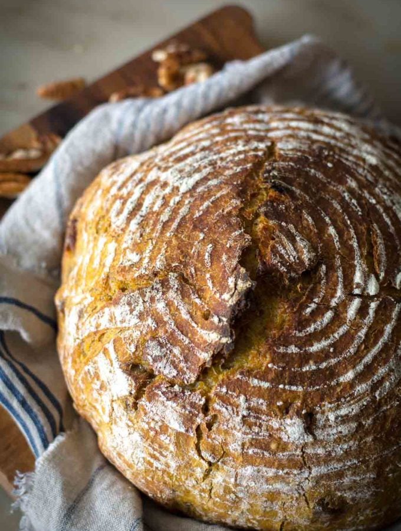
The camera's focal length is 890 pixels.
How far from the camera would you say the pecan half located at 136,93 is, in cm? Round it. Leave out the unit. 49
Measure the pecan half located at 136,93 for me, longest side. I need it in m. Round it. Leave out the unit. 0.03
